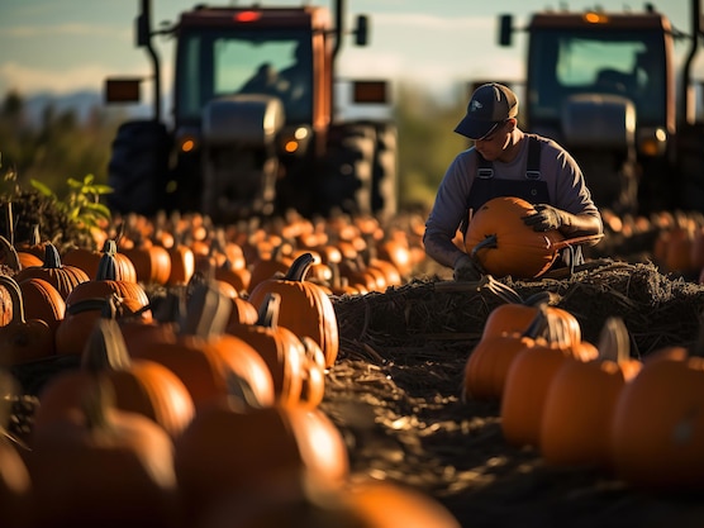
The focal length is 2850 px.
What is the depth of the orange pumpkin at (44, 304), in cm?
1388.8
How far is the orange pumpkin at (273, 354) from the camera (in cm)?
999.7
